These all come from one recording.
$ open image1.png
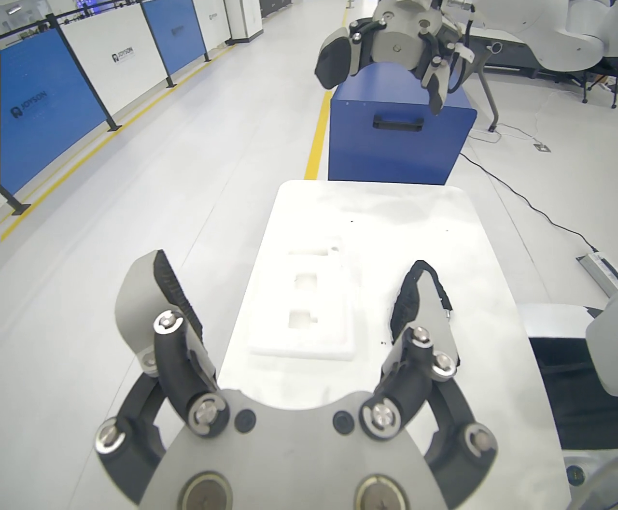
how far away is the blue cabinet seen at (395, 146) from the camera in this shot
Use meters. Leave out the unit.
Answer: 0.71
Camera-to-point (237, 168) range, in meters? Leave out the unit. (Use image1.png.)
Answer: 1.97
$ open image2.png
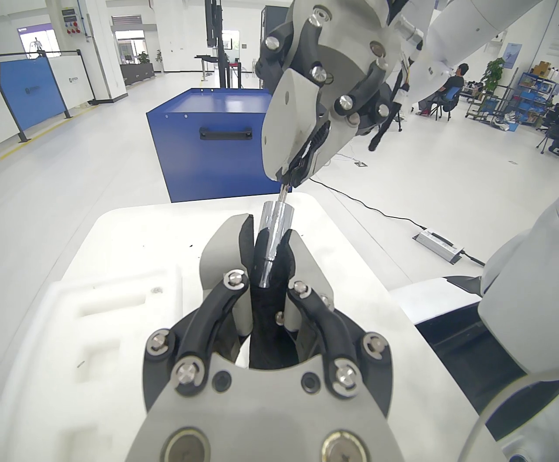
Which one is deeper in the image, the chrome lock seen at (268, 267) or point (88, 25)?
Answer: point (88, 25)
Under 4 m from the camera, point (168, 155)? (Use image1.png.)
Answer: yep
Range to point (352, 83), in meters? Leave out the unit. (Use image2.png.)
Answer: 0.12
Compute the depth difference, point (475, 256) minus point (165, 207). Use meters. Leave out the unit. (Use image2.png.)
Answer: 0.81
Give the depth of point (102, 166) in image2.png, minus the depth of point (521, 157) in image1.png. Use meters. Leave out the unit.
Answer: 0.33
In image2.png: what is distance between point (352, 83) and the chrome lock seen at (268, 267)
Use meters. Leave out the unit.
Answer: 0.12
